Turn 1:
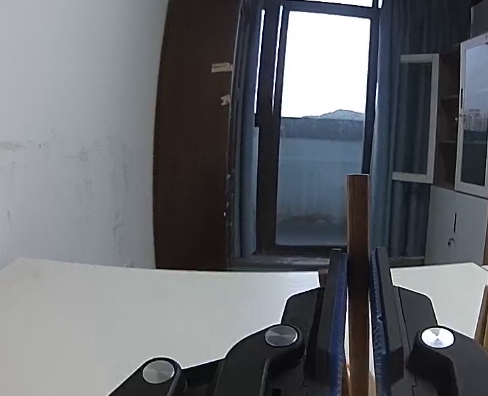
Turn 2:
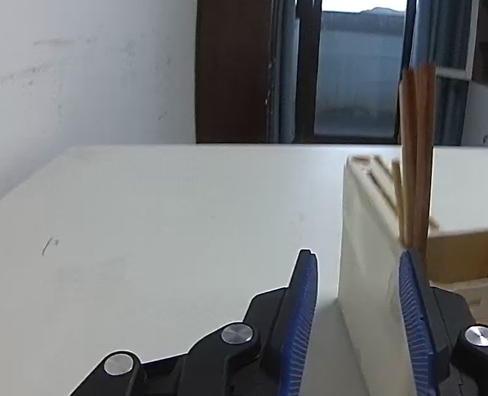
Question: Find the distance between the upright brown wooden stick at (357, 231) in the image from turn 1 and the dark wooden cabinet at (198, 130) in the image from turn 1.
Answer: About 2.16 m.

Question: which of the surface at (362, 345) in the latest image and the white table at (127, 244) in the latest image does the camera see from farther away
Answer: The white table at (127, 244) in the latest image.

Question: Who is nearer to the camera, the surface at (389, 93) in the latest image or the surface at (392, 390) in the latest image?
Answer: The surface at (392, 390) in the latest image.

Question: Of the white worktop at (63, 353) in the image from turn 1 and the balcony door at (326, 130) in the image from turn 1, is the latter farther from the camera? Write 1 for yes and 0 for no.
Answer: 1

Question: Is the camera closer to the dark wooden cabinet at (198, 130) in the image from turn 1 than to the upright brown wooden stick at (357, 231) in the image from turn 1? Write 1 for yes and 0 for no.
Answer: 0

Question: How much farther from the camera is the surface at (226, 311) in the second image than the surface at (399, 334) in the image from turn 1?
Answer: 0.33 m.

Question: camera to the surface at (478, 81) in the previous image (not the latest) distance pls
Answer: About 2.09 m.

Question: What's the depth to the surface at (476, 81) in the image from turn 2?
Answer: About 2.47 m.

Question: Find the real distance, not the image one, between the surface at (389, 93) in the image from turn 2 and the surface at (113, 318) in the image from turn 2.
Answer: About 3.27 m.

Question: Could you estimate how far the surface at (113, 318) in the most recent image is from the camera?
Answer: About 0.40 m.

